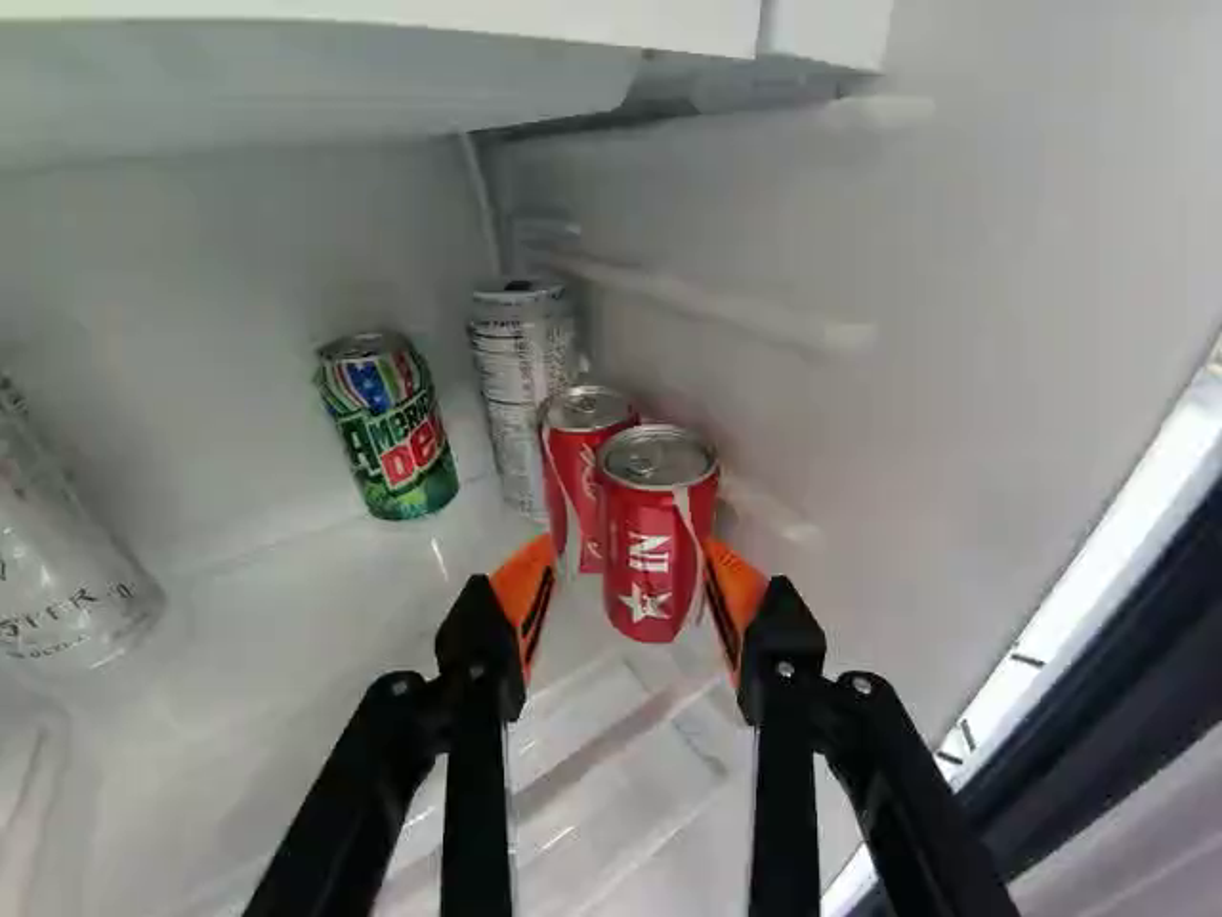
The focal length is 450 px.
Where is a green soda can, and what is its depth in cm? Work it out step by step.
Location: (392, 436)
Edges: (355, 335), (429, 513)
Size in pixels = √((429 - 355)² + (513 - 335)²) = 193 px
True size ≈ 12.7 cm
Distance = focal length · true size / size in pixels = 450 · 12.7 / 193 = 29.6 cm
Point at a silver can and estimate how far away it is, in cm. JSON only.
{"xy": [512, 402], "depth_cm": 27.1}
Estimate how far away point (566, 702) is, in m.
0.41
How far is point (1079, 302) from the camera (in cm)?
10.6
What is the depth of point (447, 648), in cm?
12.6
